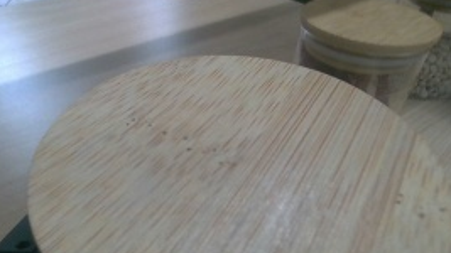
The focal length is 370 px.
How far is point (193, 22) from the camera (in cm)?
40.8
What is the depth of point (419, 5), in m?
0.26
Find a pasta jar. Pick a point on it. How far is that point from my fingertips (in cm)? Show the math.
Where the fingertips would meet: at (213, 203), depth ≈ 11.2 cm
Pasta jar: at (369, 37), depth ≈ 16.7 cm
Ahead = object depth − fingertip depth = 16.7 − 11.2 = 5.5 cm
Right of the fingertips ≈ 7.7 cm
Down from the fingertips ≈ -7.3 cm
Distance = √(ahead² + right² + down²) = √(5.5² + 7.7² + (-7.3)²) = 12.0 cm
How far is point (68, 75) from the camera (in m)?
0.32
